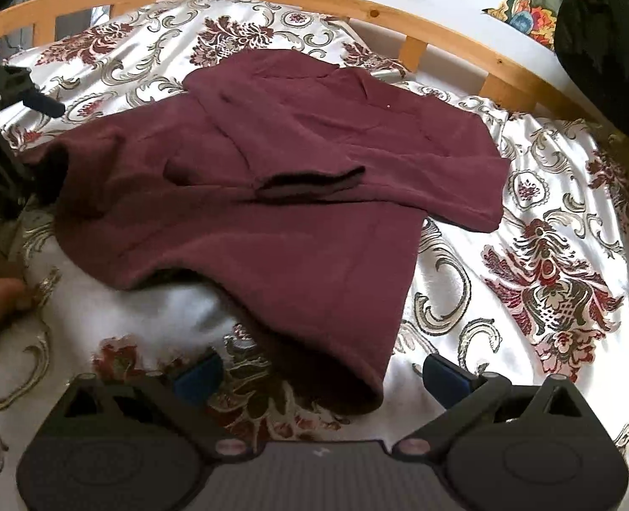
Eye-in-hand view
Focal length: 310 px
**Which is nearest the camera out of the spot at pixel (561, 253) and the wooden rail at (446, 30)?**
the spot at pixel (561, 253)

